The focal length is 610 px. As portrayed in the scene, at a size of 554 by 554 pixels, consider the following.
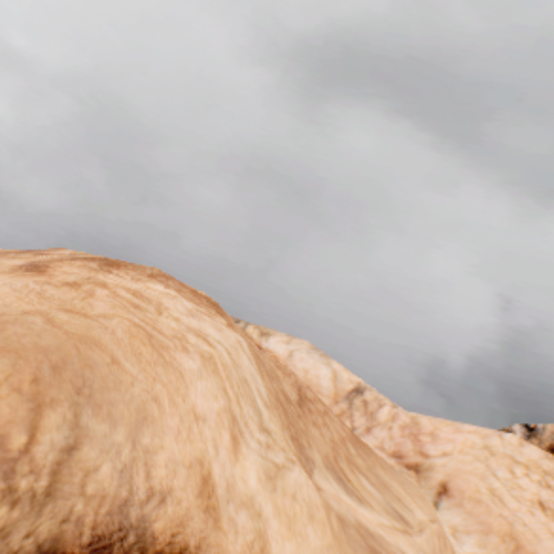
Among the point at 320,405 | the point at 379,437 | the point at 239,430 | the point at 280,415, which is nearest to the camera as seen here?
the point at 239,430

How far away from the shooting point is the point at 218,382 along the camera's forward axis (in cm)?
540

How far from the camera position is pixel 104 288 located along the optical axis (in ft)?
17.2

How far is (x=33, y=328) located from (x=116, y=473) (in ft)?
3.83

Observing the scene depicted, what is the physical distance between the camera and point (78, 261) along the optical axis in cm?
579

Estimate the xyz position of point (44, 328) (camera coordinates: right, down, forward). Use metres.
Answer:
(-1.72, 0.39, 4.24)

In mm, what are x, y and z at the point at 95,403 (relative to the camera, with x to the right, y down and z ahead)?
(-1281, 887, 4111)

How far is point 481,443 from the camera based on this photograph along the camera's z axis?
30.5 metres

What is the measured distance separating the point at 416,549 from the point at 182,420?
389cm

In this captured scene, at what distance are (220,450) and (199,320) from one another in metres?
1.39

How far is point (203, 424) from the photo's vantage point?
5012mm

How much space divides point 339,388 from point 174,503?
97.2 feet

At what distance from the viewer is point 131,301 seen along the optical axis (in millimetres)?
5363

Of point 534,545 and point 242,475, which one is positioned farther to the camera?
point 534,545

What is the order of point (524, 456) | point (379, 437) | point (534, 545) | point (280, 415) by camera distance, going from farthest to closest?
point (379, 437) → point (524, 456) → point (534, 545) → point (280, 415)

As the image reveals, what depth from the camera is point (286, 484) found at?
18.0 ft

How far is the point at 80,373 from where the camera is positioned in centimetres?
415

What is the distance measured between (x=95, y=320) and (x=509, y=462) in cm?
2781

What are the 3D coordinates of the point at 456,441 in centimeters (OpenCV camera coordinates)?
(780, 749, 3075)

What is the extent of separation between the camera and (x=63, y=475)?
3.69 metres

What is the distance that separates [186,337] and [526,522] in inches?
966

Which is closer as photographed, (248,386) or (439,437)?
(248,386)

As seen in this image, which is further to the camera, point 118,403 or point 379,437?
point 379,437
